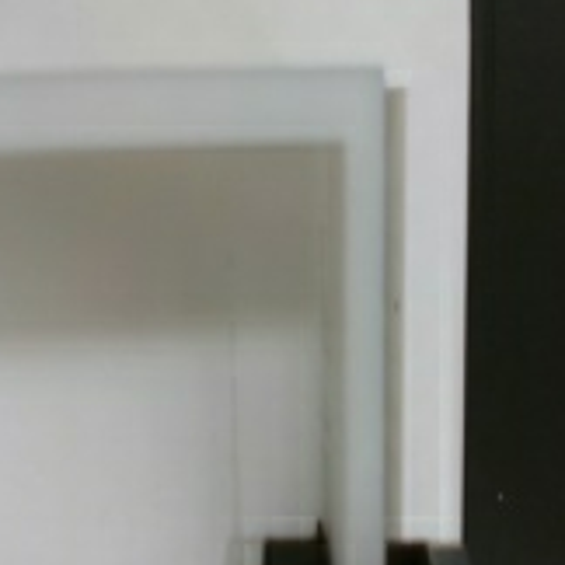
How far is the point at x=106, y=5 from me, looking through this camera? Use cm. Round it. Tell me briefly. The z-distance from the camera to the point at x=106, y=5 is 15cm.
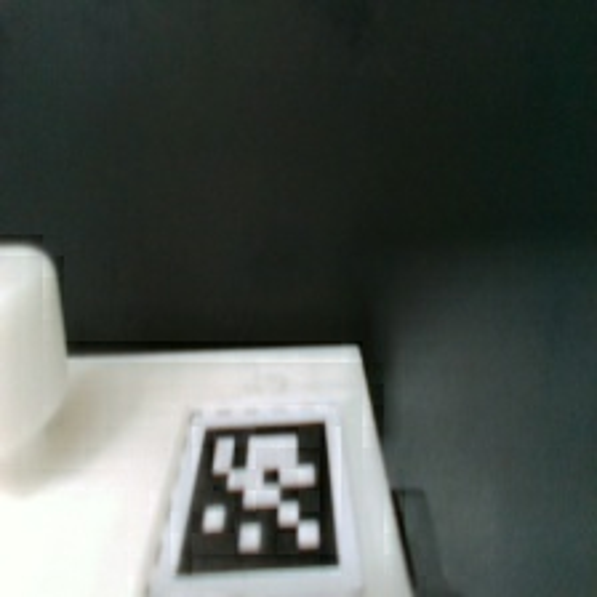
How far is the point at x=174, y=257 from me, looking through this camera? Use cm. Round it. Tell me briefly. The z-distance from the camera to the point at x=174, y=257 is 9cm.
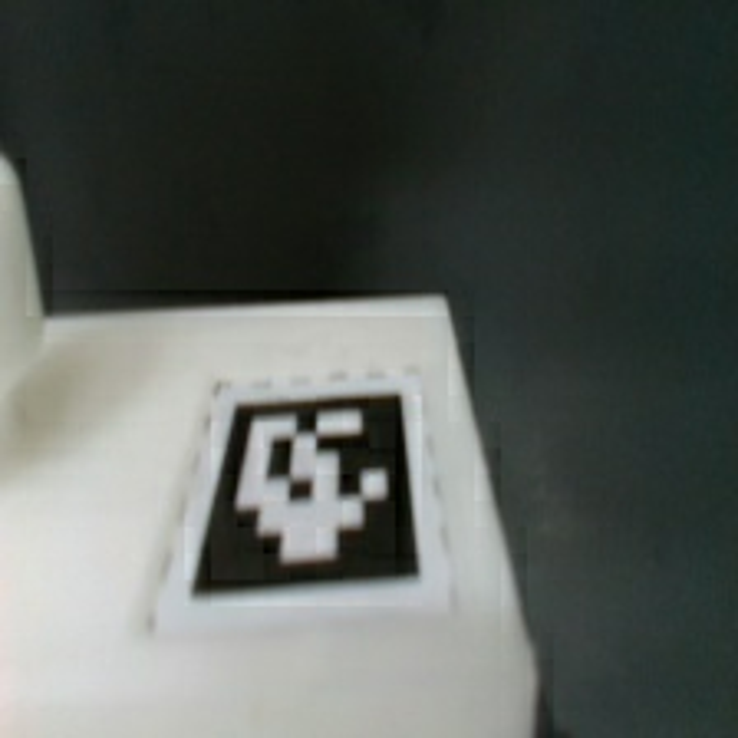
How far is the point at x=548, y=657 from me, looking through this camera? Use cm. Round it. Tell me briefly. The z-distance from the camera to the point at x=548, y=657 is 16cm.
